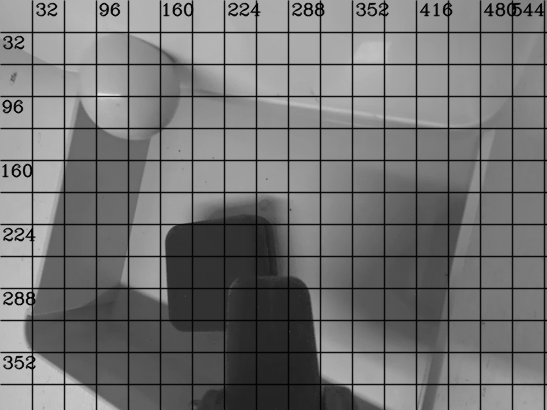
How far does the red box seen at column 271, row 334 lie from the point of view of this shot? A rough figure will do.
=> 9 cm
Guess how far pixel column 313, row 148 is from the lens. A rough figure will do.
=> 19 cm
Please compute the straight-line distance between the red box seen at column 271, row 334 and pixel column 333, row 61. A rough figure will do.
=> 6 cm
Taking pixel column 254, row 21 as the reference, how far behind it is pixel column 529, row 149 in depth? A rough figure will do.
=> 9 cm
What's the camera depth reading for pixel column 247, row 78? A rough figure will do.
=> 11 cm
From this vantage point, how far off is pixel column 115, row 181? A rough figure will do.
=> 21 cm
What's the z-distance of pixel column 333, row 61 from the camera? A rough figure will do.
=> 8 cm
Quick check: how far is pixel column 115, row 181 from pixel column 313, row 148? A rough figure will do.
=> 12 cm
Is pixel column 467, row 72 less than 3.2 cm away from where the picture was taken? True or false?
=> false
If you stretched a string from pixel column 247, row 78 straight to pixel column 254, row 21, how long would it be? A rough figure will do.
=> 4 cm
